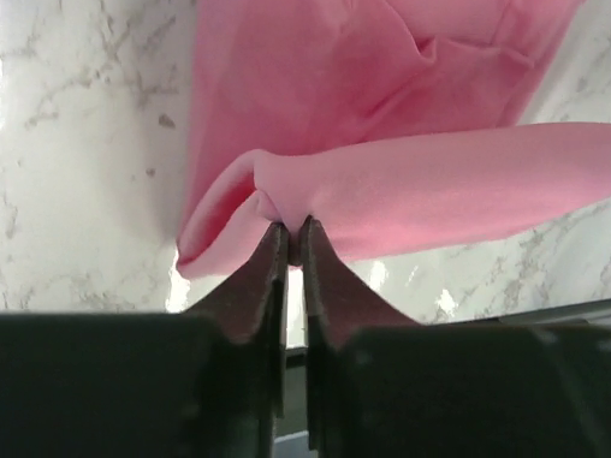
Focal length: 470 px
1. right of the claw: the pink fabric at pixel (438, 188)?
Yes
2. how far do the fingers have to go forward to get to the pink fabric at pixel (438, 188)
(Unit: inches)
1.2 in
